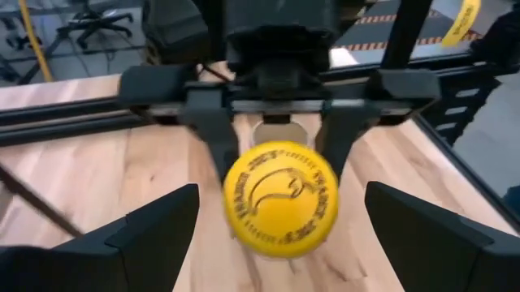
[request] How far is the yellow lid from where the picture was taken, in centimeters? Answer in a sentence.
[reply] Looking through the camera, the yellow lid is about 10.8 cm away.
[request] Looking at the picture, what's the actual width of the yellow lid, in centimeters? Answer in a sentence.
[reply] The yellow lid is approximately 4.6 cm in width.
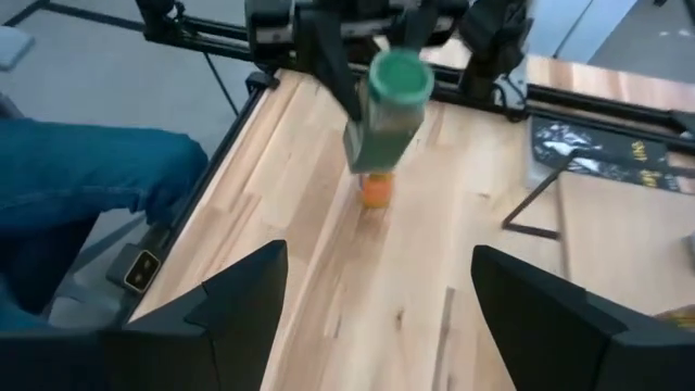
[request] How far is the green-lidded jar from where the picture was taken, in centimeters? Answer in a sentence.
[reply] Looking through the camera, the green-lidded jar is about 22.5 cm away.
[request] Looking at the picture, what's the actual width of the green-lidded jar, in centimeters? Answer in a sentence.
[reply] The green-lidded jar is approximately 4.3 cm in width.
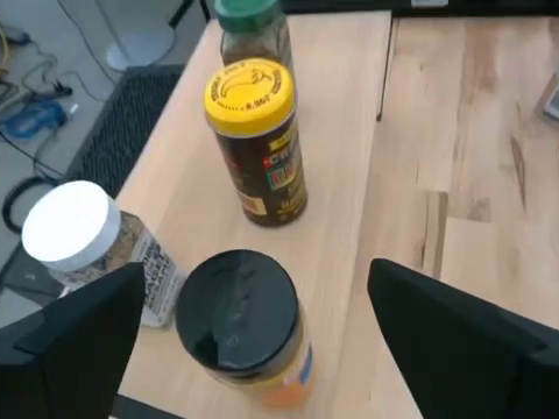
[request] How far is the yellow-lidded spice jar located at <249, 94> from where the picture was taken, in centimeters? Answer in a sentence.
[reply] Looking through the camera, the yellow-lidded spice jar located at <249, 94> is about 19.1 cm away.
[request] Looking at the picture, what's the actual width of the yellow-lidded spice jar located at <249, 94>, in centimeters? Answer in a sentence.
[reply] The yellow-lidded spice jar located at <249, 94> is approximately 4.5 cm in width.
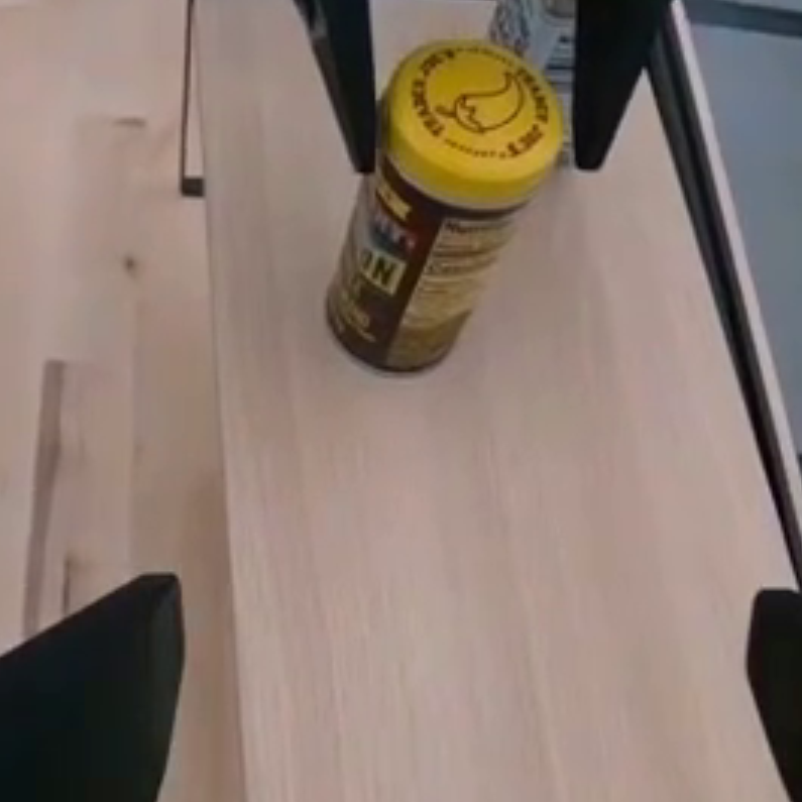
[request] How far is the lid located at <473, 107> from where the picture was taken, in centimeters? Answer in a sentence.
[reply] Looking through the camera, the lid located at <473, 107> is about 25.6 cm away.
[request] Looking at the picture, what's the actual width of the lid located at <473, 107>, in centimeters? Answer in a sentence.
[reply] The lid located at <473, 107> is approximately 4.8 cm in width.
